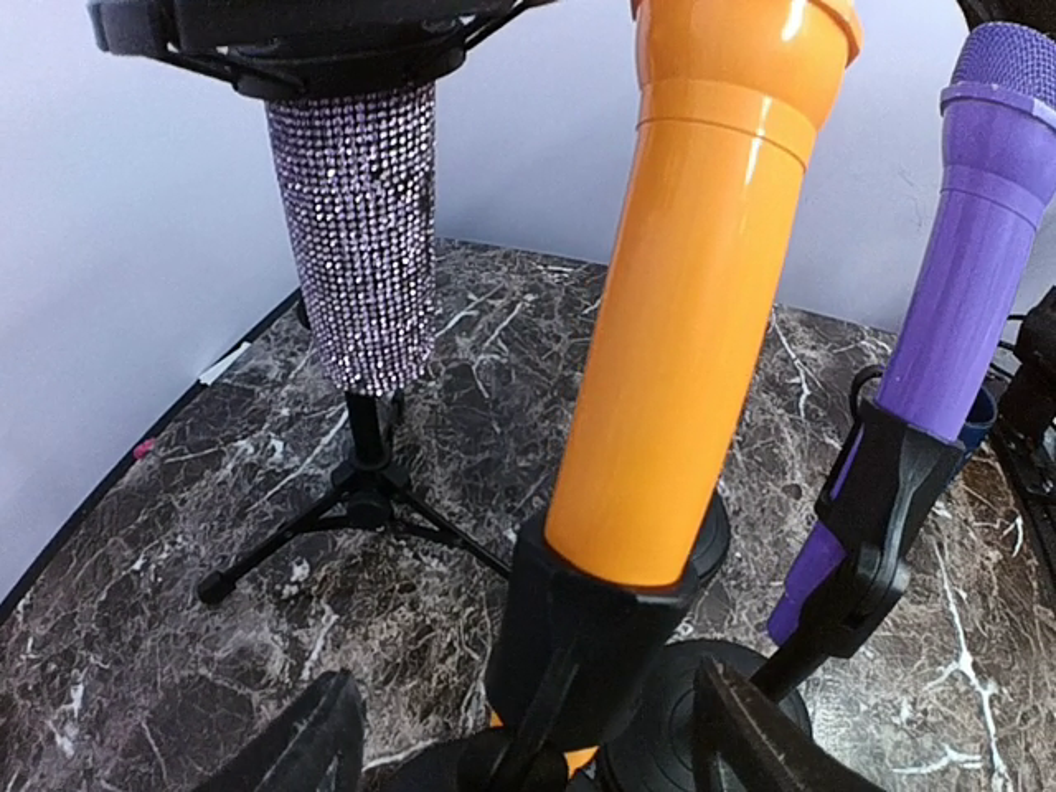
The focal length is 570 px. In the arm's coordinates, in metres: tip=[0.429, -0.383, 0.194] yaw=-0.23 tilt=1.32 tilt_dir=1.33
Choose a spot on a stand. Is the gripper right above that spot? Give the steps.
Stand: pixel (368, 482)
Where the gripper would land: (525, 715)
Offset right in the picture ≈ -0.073 m
Offset up in the picture ≈ 0.153 m
Picture right, in the arm's axes = (cos(yaw), sin(yaw)) = (cos(-0.23), sin(-0.23)) = (0.974, -0.228)
Picture up, in the arm's axes = (-sin(yaw), cos(yaw)) = (0.228, 0.974)
Move = offset right * picture right + offset up * picture up = -0.073 * (0.974, -0.228) + 0.153 * (0.228, 0.974) = (-0.036, 0.166) m
Target = tip + move = (0.429, -0.383) + (-0.036, 0.166) = (0.393, -0.217) m
Distance to move = sqrt((-0.036)^2 + 0.166^2) = 0.170 m
Lined up (within 0.02 m)? 0.170 >= 0.02, so no
